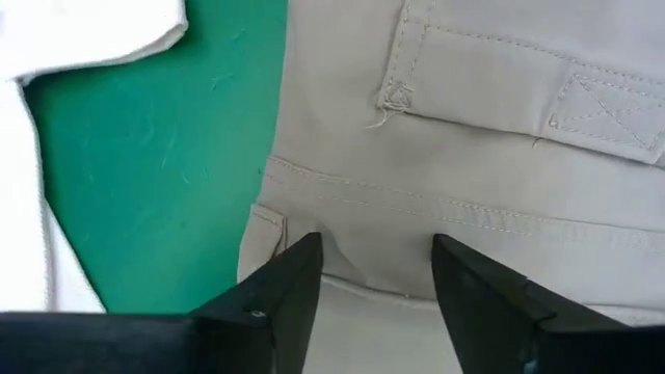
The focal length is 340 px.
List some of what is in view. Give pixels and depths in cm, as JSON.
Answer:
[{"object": "waistband", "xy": [436, 212], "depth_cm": 11.3}]

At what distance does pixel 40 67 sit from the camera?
0.12 metres

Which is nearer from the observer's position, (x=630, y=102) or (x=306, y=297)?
(x=306, y=297)

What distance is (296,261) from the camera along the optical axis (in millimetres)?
83

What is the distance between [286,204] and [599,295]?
114 mm

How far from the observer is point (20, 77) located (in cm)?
12.6

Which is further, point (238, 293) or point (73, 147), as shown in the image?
point (73, 147)

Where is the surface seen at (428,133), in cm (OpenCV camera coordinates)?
(3.1, -1.9, 11.2)

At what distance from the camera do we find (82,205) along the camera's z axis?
0.13 metres

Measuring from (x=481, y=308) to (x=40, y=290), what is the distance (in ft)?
0.52

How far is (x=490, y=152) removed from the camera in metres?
0.11

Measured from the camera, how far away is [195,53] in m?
0.14

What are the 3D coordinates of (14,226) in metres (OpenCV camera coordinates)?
(-0.126, 0.014, 0.130)

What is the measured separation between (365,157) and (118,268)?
0.11 m

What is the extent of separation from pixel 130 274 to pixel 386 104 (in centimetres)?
12.0

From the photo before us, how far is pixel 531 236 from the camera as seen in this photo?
112 millimetres

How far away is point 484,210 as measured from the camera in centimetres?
11.2
